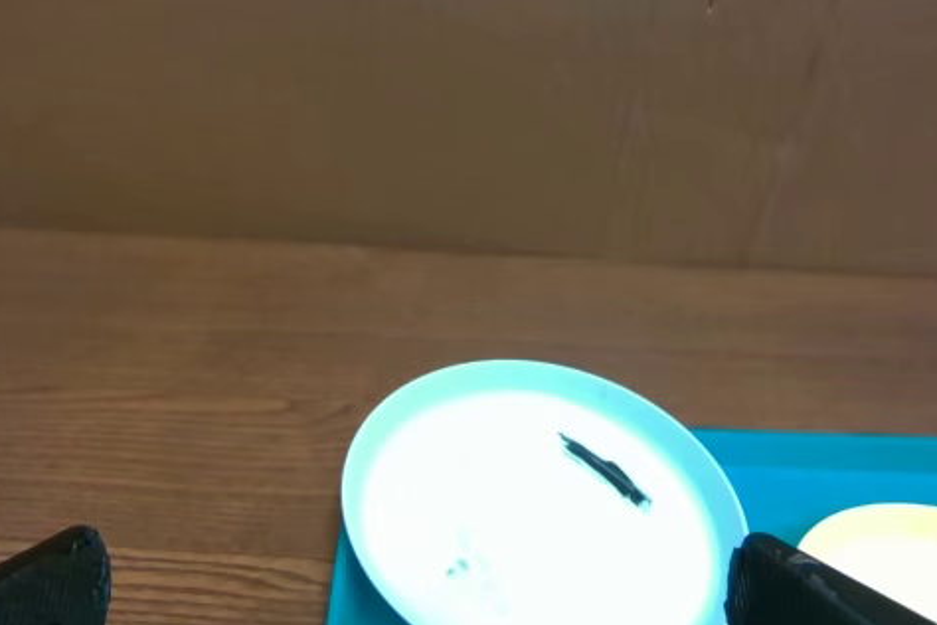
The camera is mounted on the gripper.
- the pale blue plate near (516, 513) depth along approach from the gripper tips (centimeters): 17.4
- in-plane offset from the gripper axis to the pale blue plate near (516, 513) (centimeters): right by 4.8, down by 14.4
